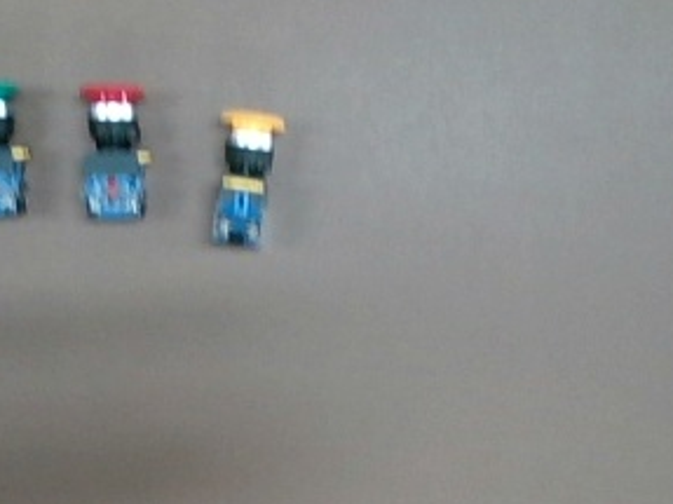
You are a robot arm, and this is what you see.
<question>How far into the scene is the spot at (230, 362), counting from the camera in centimeters?</question>
<answer>57.7 centimeters</answer>
<question>How much distance separates the camera from the spot at (207, 305) in centimeters?</question>
<answer>57.4 centimeters</answer>
<question>Looking at this photo, what's the depth of the spot at (366, 486) in centimeters?</question>
<answer>58.7 centimeters</answer>
<question>Tell me if the spot at (526, 352) is beyond 30 centimeters from the camera. Yes or no?</question>
<answer>yes</answer>
<question>Give me the range from the camera to the spot at (650, 43). Report lengths in centimeters.</question>
<answer>57.8 centimeters</answer>
<question>Compute the norm of the vector from the spot at (366, 486) to the spot at (207, 305). Report lengths in centimeters.</question>
<answer>15.8 centimeters</answer>
